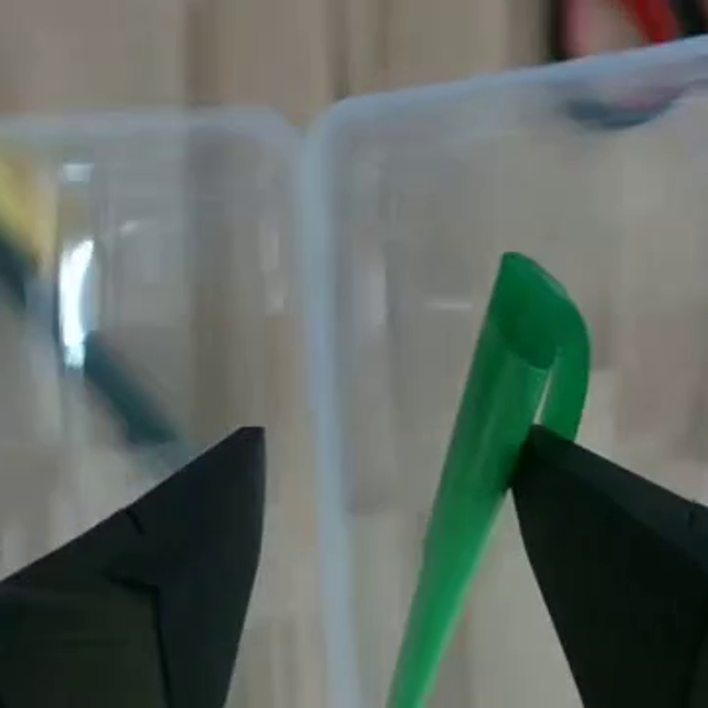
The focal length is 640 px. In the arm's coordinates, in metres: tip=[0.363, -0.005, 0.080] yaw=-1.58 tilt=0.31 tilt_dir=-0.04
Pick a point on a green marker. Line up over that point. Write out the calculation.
Green marker: pixel (490, 443)
Spot straight below the gripper: (372, 397)
Gap right in the picture ≈ 0.014 m
Gap up in the picture ≈ 0.004 m
Picture right, in the arm's axes = (cos(yaw), sin(yaw)) = (cos(-1.58), sin(-1.58)) = (-0.009, -1.000)
Picture up, in the arm's axes = (-sin(yaw), cos(yaw)) = (1.000, -0.009)
Move = gap right * picture right + gap up * picture up = 0.014 * (-0.009, -1.000) + 0.004 * (1.000, -0.009) = (0.004, -0.014) m
New position = tip + move = (0.363, -0.005) + (0.004, -0.014) = (0.367, -0.019) m
Length of the move = sqrt(0.004^2 + (-0.014)^2) = 0.015 m
Lined up before the move (within 0.02 m)? 0.015 < 0.02, so yes
